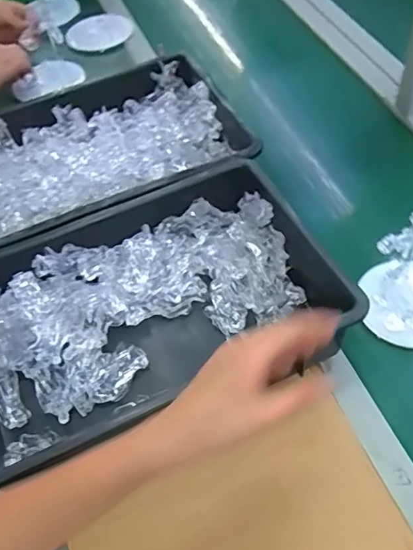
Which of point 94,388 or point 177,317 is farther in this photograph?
point 177,317

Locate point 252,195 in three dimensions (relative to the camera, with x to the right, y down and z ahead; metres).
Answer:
(0.055, -0.088, 0.595)

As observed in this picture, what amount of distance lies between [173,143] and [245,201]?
0.152 metres

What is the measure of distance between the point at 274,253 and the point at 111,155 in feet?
0.782

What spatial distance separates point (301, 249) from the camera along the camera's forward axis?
1.869ft

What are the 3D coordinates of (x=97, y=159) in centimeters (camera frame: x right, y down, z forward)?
(-13.3, -13.5, 64.1)

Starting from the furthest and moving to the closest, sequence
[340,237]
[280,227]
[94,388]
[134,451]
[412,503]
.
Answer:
[340,237] → [280,227] → [94,388] → [412,503] → [134,451]

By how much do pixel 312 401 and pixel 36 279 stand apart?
33.9cm

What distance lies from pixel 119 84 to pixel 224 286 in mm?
368

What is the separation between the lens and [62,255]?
0.580 m

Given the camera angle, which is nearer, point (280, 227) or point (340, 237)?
point (280, 227)

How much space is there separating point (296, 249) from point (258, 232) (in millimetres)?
54

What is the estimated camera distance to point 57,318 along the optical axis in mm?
540

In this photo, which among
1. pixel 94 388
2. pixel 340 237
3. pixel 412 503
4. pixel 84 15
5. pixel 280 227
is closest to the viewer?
pixel 412 503

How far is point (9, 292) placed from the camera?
1.790 ft

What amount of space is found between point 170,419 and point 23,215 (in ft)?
1.368

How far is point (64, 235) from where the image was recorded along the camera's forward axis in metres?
0.582

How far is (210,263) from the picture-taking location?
597 mm

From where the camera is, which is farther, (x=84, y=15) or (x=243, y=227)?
(x=84, y=15)

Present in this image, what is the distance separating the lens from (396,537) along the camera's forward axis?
40.5cm

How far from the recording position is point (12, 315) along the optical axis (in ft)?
1.730

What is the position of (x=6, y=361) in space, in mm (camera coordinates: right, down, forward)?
(-221, 99, 537)

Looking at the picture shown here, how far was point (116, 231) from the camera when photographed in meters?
0.600
